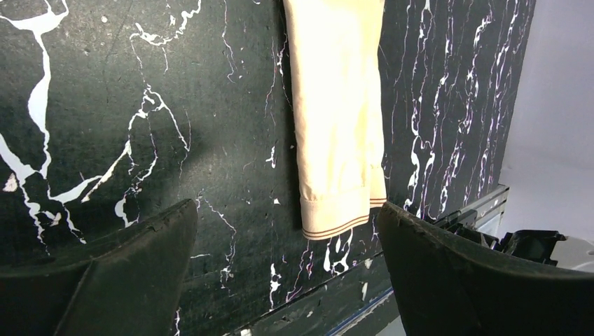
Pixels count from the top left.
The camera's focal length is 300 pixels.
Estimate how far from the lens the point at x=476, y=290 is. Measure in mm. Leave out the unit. 71
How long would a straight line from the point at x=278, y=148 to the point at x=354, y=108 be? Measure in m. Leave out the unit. 0.071
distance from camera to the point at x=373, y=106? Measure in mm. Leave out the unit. 255
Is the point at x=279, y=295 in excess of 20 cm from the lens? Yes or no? yes
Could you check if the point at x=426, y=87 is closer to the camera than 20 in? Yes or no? yes
